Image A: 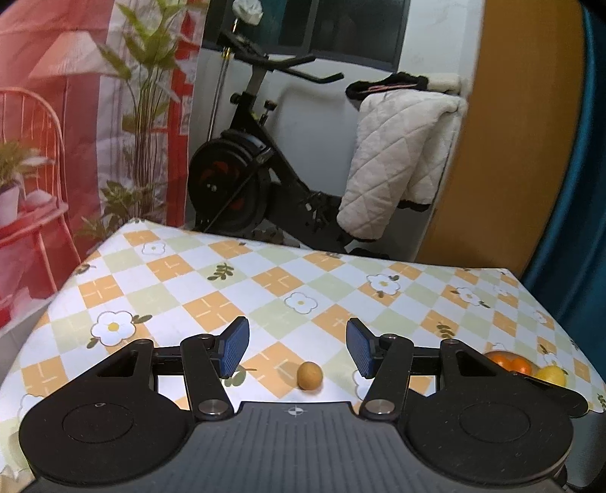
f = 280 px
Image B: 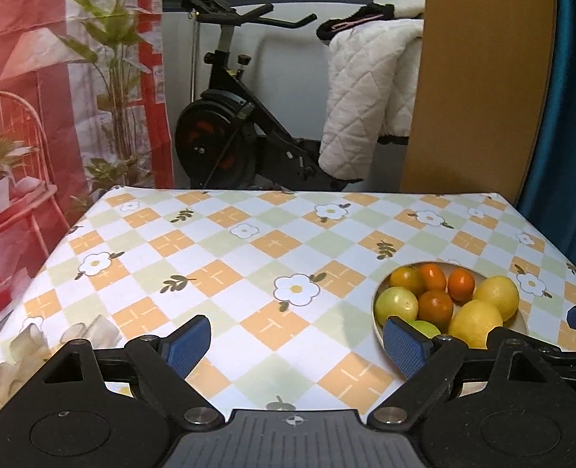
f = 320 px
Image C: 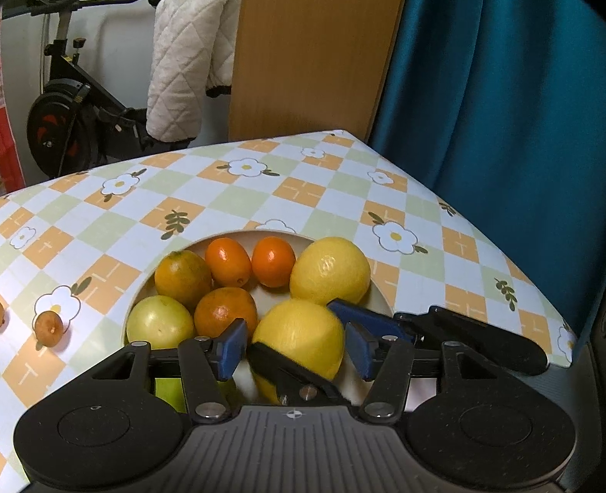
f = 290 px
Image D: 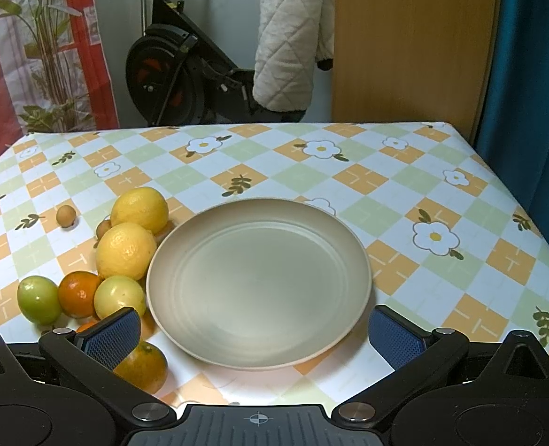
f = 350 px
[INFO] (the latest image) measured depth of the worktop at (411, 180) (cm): 44.4
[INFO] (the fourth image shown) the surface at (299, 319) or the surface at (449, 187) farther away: surface at (449, 187)
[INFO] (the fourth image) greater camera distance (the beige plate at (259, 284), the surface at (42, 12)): surface at (42, 12)
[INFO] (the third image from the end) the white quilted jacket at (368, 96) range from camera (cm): 81.8
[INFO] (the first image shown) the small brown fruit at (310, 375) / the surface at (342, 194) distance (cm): 118.8
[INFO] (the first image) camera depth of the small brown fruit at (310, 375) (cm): 24.9
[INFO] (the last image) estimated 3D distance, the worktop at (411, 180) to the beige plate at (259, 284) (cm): 26.1
